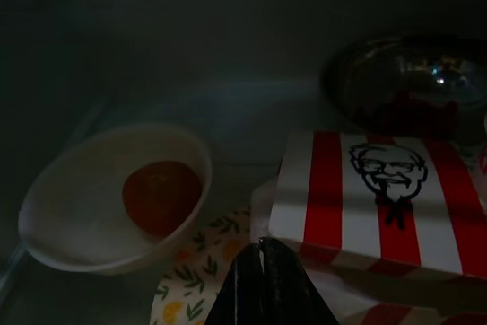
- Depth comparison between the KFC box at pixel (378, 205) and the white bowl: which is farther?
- the white bowl
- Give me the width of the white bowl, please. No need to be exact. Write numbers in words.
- thirteen centimetres
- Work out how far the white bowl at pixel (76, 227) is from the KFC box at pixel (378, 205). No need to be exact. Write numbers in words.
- twenty centimetres
